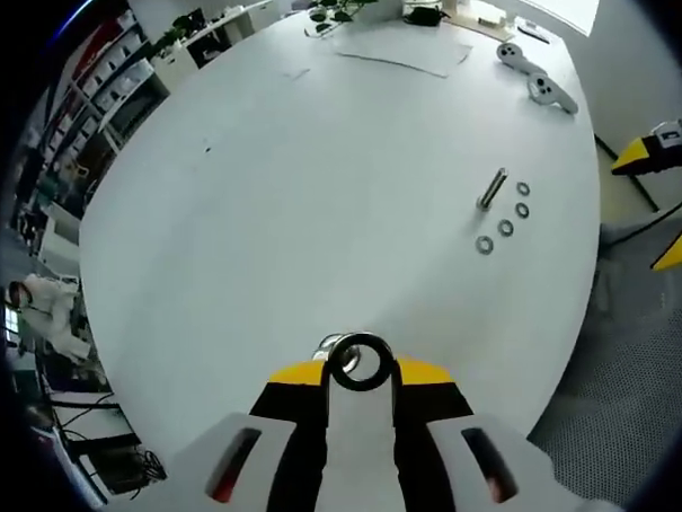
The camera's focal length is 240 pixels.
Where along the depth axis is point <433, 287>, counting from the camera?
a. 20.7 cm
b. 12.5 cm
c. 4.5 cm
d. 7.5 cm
a.
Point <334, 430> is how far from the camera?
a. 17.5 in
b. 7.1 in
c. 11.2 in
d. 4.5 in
b.
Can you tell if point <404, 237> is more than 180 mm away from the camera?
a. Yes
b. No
a.
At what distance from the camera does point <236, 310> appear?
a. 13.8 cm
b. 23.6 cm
b.
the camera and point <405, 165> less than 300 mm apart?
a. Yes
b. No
a.
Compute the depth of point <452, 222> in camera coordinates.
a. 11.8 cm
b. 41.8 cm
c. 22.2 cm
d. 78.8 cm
c.
